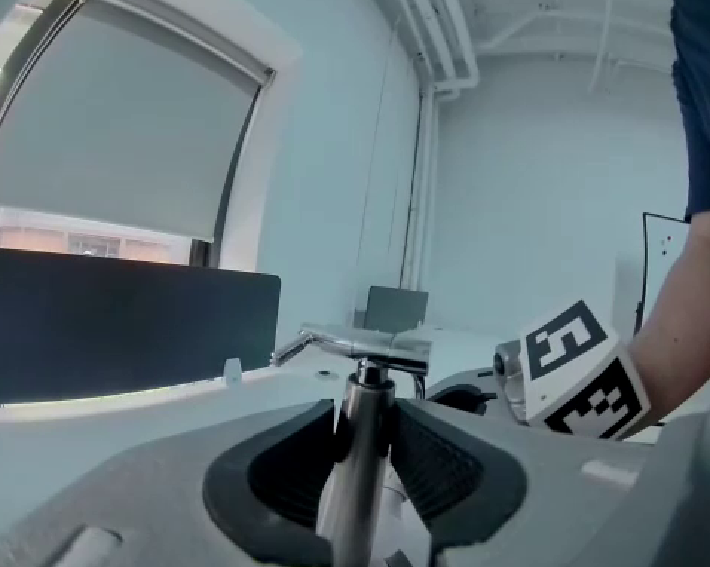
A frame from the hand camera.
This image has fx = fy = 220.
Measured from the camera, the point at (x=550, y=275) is 48.3 inches away.
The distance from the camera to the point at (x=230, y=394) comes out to 16.6 inches.
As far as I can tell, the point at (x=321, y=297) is 32.3 inches from the camera.
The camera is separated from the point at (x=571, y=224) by 45.8 inches.
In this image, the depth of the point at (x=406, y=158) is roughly 53.3 inches.
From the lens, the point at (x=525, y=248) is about 51.9 inches away.
